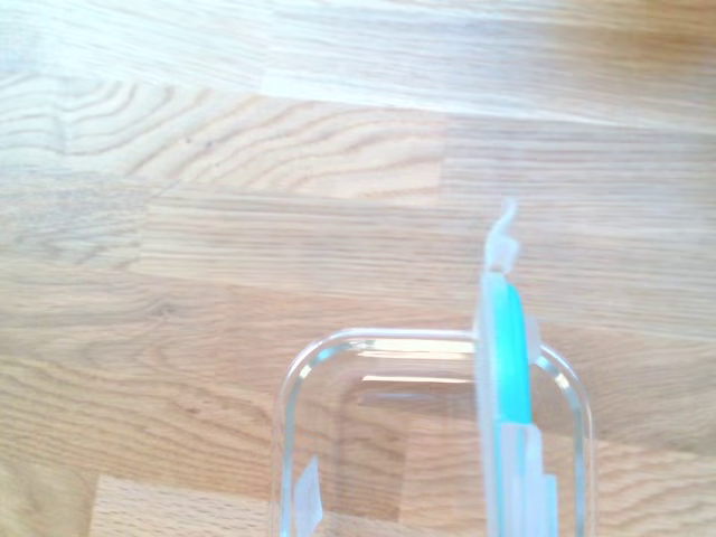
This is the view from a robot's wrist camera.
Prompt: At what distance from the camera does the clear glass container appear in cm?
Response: I'd estimate 32.7 cm.

